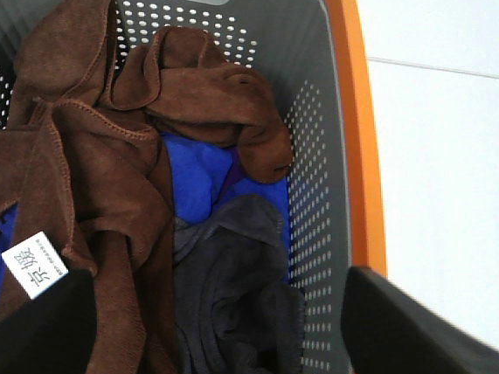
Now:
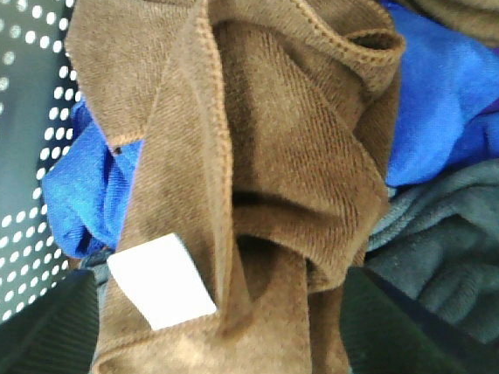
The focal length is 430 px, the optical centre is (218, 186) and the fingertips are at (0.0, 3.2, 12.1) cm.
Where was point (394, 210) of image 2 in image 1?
[188, 234]
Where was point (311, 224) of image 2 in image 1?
[124, 216]
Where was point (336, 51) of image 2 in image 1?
[121, 134]
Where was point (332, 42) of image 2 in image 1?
[118, 130]
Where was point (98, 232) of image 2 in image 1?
out of view
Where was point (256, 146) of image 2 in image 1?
[88, 184]
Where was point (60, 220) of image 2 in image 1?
out of view
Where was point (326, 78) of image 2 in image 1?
[121, 150]
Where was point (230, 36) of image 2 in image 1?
[67, 137]
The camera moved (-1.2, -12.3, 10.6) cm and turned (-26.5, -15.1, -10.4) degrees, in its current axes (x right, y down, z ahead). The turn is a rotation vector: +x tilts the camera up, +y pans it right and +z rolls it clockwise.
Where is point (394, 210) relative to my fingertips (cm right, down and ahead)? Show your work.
In image 1: (188, 234)
Lens distortion: small
With the camera's turn undone = (188, 234) rotated by (26.5, 15.1, 10.4) degrees = (316, 32)
Parallax in y = 32 - 210 = -178 px
Pixels from centre = 32 - 186 = -154 px
Depth = (focal length * move down - pixels from centre * move ahead) / parallax = (430 * (-12.3) - (-154) * 10.6) / (-178) = (-5289 - (-1632.4)) / (-178) = -3656.6 / (-178) = 20.5 cm
Right of the camera = (x - centre x) * depth / focal length = (394 - 218) * 20.5 / 430 = 8.4 cm
Down from the camera = (y - centre y) * depth / focal length = (210 - 186) * 20.5 / 430 = 1.1 cm
Offset = (right, down, depth) - fingertips = (8.4, 1.1, 20.5) - (0.0, 3.2, 12.1) = (8.4, -2.1, 8.4) cm
If I closed now, would that point be between the fingertips? no
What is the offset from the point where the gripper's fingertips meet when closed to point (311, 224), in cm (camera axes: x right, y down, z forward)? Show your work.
In image 1: (124, 216)
Lens distortion: small
With the camera's turn undone = (124, 216) rotated by (26.5, 15.1, 10.4) degrees = (252, 1)
Parallax in y = 1 - 224 = -223 px
Pixels from centre = 1 - 186 = -185 px
Depth = (focal length * move down - pixels from centre * move ahead) / parallax = (430 * (-12.3) - (-185) * 10.6) / (-223) = (-5289 - (-1961)) / (-223) = -3328 / (-223) = 14.9 cm
Right of the camera = (x - centre x) * depth / focal length = (311 - 218) * 14.9 / 430 = 3.2 cm
Down from the camera = (y - centre y) * depth / focal length = (224 - 186) * 14.9 / 430 = 1.3 cm
Offset = (right, down, depth) - fingertips = (3.2, 1.3, 14.9) - (0.0, 3.2, 12.1) = (3.2, -1.9, 2.8) cm
If I closed now, would that point be between the fingertips? no
